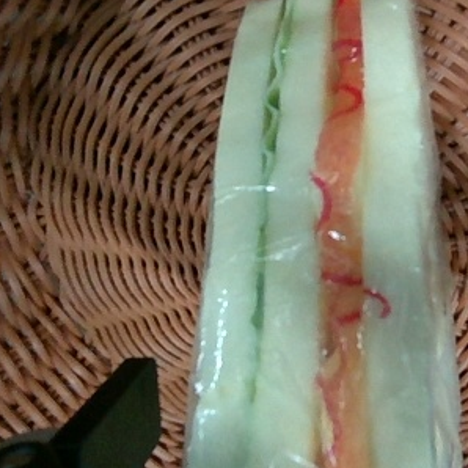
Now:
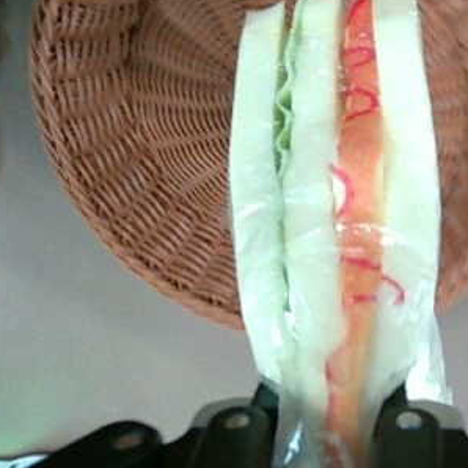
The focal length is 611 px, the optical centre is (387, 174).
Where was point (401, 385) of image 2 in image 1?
moved
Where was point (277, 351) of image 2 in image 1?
moved
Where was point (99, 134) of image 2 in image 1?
out of view
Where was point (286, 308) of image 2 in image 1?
moved
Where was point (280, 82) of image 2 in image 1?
moved
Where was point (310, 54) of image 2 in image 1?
moved
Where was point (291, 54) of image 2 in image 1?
moved
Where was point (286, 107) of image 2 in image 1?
moved
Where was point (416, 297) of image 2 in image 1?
moved
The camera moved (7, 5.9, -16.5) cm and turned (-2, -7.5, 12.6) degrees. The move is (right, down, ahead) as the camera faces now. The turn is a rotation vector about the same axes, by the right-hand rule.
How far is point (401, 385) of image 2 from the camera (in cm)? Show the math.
Same point in image 1: it moved, so can't triangulate
Estimated depth: about 12.9 cm
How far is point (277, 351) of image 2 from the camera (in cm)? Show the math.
Same point in image 1: it moved, so can't triangulate
Estimated depth: about 13.1 cm
